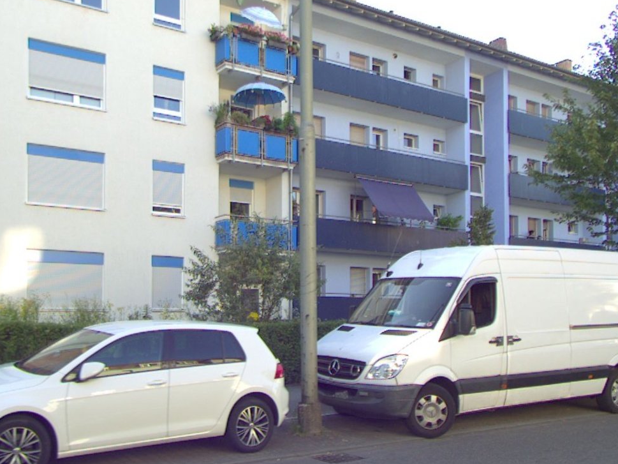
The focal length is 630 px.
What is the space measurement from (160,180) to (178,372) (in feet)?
44.6

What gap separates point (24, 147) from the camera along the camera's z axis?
16966 millimetres

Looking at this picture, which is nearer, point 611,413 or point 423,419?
point 423,419

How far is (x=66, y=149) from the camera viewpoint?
17.7 m

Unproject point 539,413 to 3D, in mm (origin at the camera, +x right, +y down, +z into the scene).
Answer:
(3487, 2692, 9923)

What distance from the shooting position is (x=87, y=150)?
59.3 ft

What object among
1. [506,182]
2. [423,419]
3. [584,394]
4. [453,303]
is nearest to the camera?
[423,419]

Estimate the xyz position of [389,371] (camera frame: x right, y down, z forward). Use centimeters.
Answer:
(102, 171, 809)

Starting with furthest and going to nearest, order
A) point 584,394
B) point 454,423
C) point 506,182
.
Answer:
point 506,182 → point 584,394 → point 454,423

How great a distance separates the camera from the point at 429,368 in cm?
839

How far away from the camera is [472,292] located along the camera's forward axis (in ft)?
31.8

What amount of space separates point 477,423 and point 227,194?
14.7 m

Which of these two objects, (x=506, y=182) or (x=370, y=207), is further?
(x=506, y=182)

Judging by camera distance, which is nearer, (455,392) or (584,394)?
(455,392)

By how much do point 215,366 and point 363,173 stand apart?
60.4ft

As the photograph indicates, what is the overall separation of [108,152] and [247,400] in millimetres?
13193

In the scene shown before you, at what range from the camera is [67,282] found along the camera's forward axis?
682 inches

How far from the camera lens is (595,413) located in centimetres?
1004

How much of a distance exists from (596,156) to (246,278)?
7.49 metres

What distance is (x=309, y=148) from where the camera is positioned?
864 centimetres

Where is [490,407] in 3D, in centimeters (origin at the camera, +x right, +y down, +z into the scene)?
(294, 277, 1050)

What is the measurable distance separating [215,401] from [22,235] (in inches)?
477

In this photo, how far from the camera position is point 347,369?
27.8 ft
